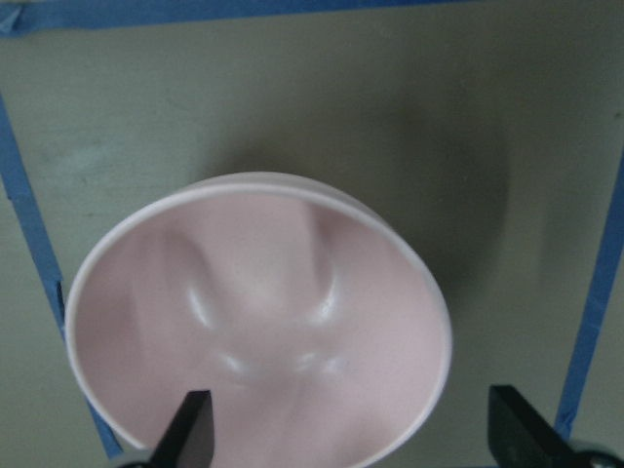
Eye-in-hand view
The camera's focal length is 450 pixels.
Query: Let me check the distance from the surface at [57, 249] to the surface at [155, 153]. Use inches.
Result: approx. 2.5 in
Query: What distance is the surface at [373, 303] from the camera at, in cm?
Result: approx. 17.6 cm
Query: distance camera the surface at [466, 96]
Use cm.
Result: approx. 16.1 cm
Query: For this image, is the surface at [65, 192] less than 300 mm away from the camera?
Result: yes
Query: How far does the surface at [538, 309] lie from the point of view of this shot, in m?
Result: approx. 0.200 m
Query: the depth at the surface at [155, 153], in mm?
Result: approx. 171 mm
